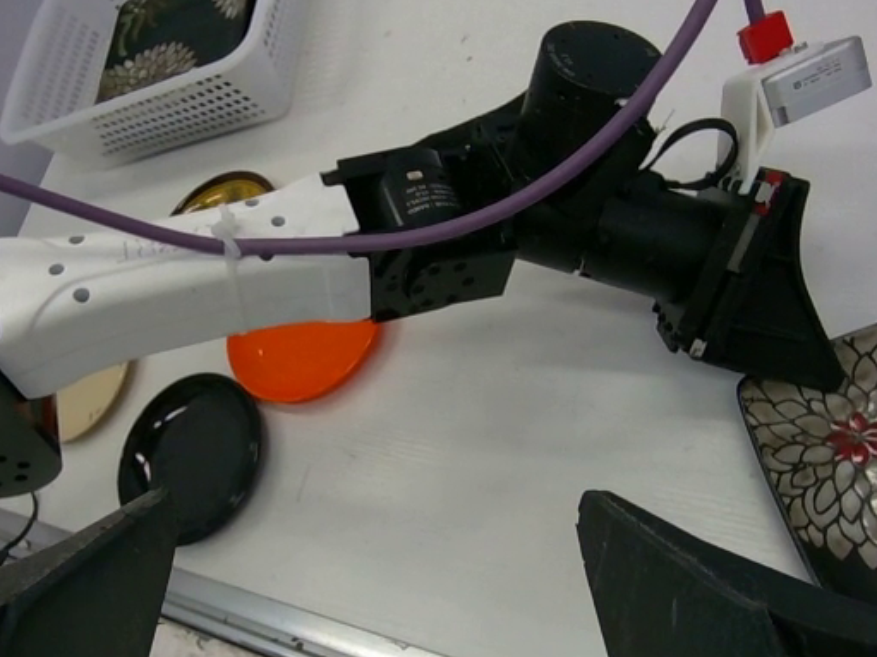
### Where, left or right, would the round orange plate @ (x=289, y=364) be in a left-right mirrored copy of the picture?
right

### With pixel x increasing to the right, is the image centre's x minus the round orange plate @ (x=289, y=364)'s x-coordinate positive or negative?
positive

